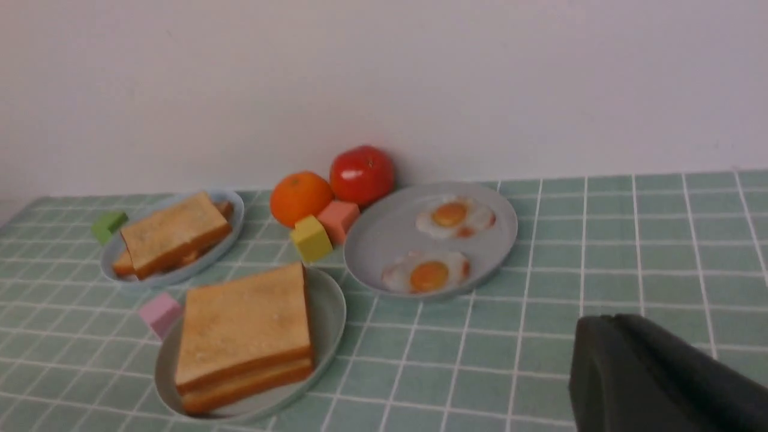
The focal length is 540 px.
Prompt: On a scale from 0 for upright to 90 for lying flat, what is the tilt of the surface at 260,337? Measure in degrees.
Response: 88

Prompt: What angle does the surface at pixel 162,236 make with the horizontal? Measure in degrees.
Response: 4

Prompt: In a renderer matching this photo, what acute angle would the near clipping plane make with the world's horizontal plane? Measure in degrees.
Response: 55

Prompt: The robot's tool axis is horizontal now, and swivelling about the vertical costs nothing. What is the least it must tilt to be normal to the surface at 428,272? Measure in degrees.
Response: 88

